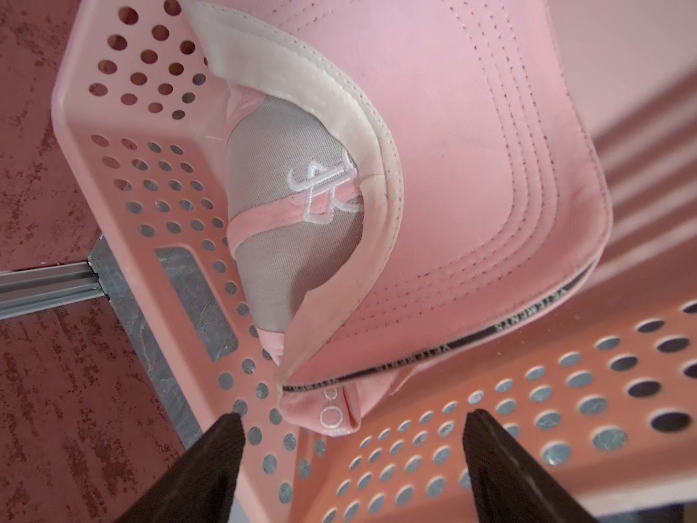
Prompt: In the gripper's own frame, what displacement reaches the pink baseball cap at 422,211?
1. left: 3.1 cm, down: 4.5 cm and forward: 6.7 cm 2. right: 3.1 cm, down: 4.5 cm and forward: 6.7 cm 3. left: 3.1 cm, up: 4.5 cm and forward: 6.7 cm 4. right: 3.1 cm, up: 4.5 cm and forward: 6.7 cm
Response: 4.

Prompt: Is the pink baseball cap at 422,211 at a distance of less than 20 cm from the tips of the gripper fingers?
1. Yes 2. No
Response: 1.

